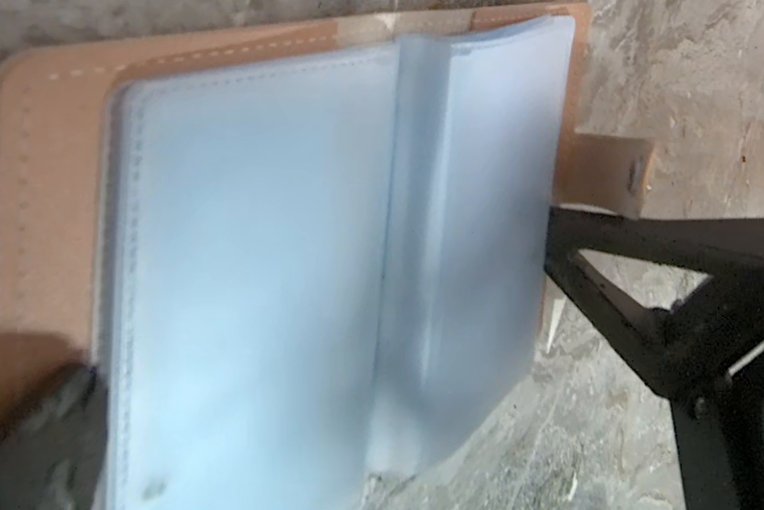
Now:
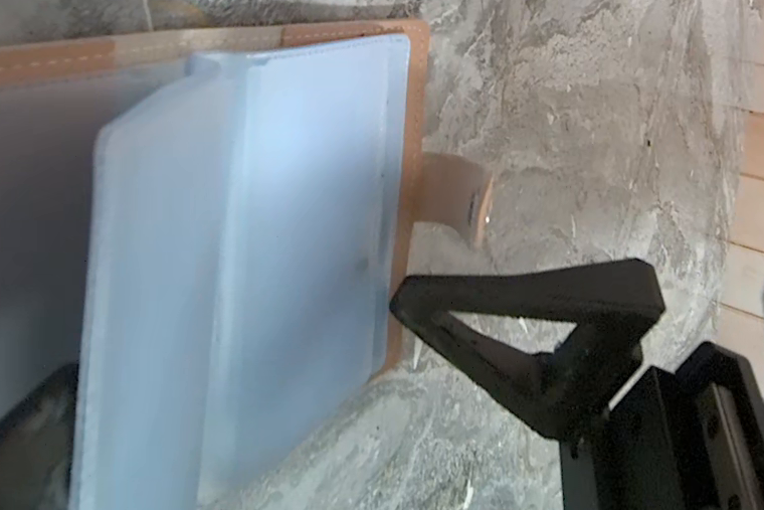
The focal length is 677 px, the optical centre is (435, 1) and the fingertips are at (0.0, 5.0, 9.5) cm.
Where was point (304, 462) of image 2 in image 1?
[465, 429]
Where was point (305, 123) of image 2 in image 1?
[500, 92]
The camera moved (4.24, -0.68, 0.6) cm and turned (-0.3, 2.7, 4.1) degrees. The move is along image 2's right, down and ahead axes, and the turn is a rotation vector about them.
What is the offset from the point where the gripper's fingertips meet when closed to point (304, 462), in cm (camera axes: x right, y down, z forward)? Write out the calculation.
Match in image 1: (465, 429)
Lens distortion: small
Corrected for the turn = (465, 429) rotated by (0.3, -2.7, -4.1) degrees = (463, 421)
Parallax in x = 463 - 304 = 159 px
Pixels from centre = 463 - 435 = 28 px
Depth = (focal length * move right - pixels from centre * move ahead) / parallax = (677 * 4.24 - 28 * 0.6) / 159 = (2870.48 - 16.8) / 159 = 2853.68 / 159 = 17.9 cm
Right of the camera ~ -3.5 cm
Down from the camera ~ 11.4 cm
Offset = (right, down, depth) - fingertips = (-3.5, 11.4, 17.9) - (0.0, 5.0, 9.5) = (-3.5, 6.4, 8.4) cm
Between the fingers? no
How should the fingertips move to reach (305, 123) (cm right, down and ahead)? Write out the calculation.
Match in image 1: (500, 92)
Lens distortion: small
Corrected for the turn = (500, 92) rotated by (0.3, -2.7, -4.1) degrees = (474, 84)
Parallax in x = 474 - 305 = 169 px
Pixels from centre = 474 - 435 = 39 px
Depth = (focal length * move right - pixels from centre * move ahead) / parallax = (677 * 4.24 - 39 * 0.6) / 169 = (2870.48 - 23.4) / 169 = 2847.08 / 169 = 16.8 cm
Right of the camera ~ -3.2 cm
Down from the camera ~ 2.8 cm
Offset = (right, down, depth) - fingertips = (-3.2, 2.8, 16.8) - (0.0, 5.0, 9.5) = (-3.2, -2.2, 7.3) cm
Between the fingers? no
